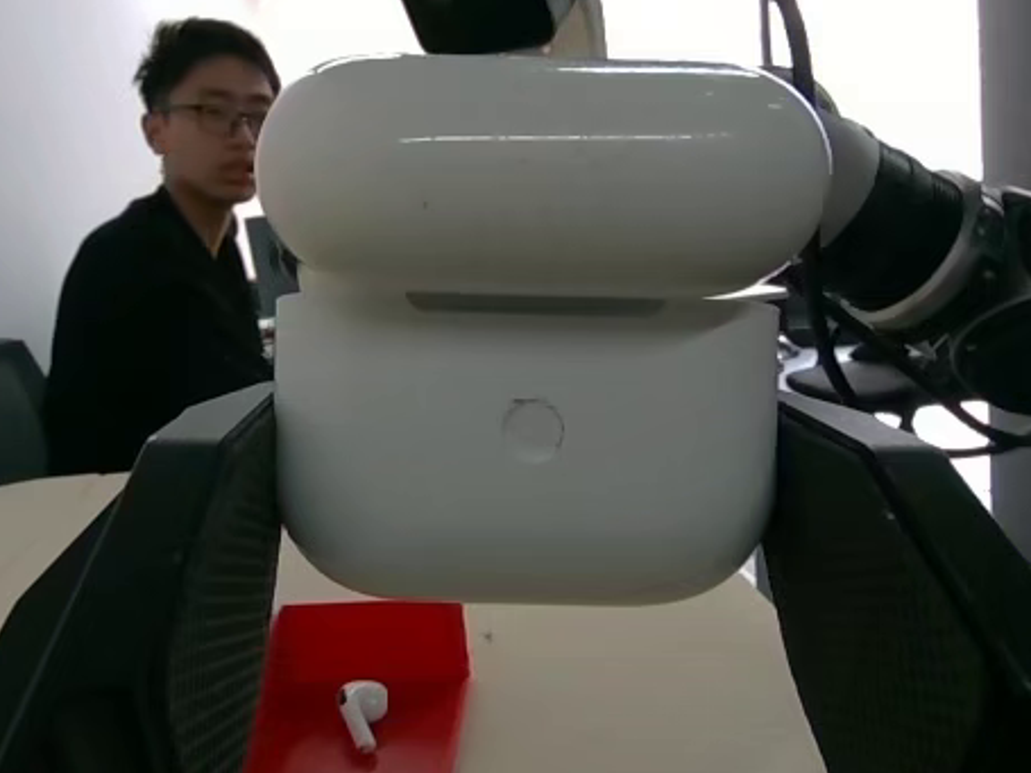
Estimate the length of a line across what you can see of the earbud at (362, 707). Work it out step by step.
Real span ≈ 2.5 cm
Endpoints: (362, 681), (362, 751)
Span in pixels = 751 - 681 = 70 px
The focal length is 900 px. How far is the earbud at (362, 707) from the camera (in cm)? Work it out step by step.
Distance = focal length × real span / span in pixels = 900 × 2.5 / 70 = 32.1 cm
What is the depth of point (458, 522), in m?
0.085
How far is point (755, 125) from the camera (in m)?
0.076
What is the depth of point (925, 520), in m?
0.067
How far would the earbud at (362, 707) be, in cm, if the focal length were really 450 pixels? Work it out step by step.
Distance = focal length × real span / span in pixels = 450 × 2.5 / 70 = 16.1 cm
